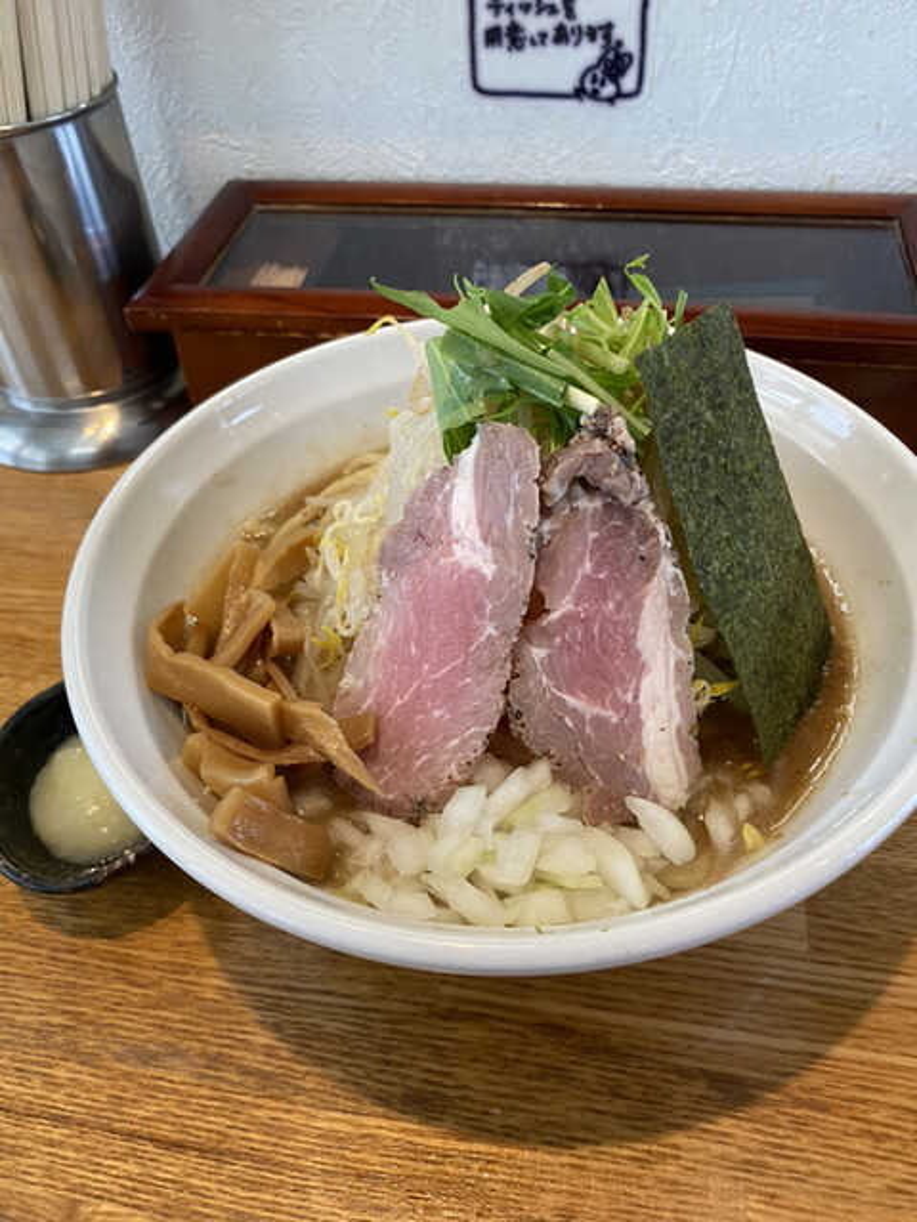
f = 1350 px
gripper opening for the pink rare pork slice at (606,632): 3.9 centimeters.
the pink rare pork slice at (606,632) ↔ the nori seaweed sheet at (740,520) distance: 4.2 centimeters.
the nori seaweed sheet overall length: 10.2 centimeters.
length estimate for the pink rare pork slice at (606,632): 9.3 centimeters.
